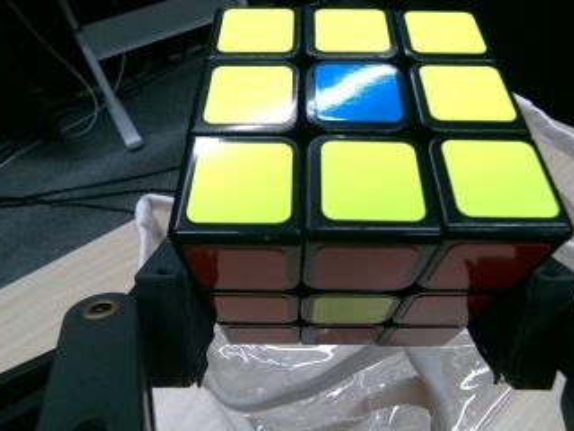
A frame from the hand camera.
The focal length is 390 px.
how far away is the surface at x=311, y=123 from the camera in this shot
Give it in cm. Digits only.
6.8

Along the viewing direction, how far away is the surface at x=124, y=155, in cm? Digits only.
168.5

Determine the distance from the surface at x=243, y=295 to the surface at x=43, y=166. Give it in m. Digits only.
1.926

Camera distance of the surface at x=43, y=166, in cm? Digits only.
168.8

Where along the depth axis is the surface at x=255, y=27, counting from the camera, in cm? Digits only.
8.2

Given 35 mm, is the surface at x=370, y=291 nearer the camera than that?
no

